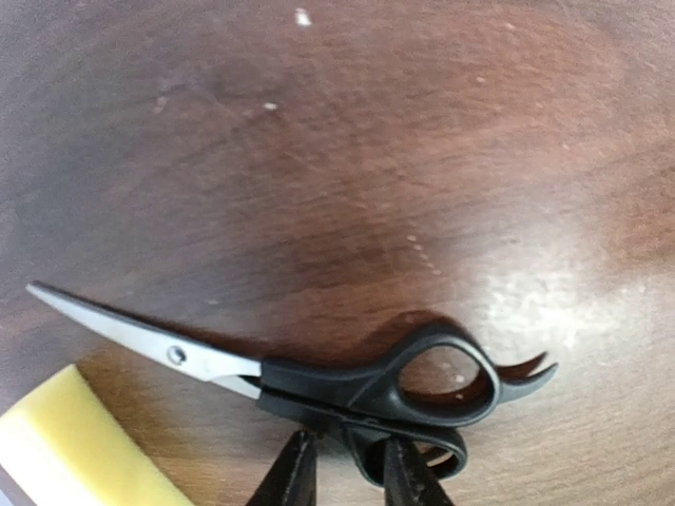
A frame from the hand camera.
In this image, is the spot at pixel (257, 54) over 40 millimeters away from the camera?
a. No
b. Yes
b. Yes
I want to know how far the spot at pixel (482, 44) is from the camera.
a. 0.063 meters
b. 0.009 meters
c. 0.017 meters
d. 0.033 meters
a. 0.063 meters
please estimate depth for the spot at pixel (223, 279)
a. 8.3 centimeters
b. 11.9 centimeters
a. 8.3 centimeters
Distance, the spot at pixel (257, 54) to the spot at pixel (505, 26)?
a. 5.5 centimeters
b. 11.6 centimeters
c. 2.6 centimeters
a. 5.5 centimeters
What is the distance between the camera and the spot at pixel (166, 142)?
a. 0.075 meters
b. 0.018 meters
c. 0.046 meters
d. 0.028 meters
a. 0.075 meters
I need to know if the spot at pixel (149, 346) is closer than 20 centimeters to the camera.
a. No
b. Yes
b. Yes
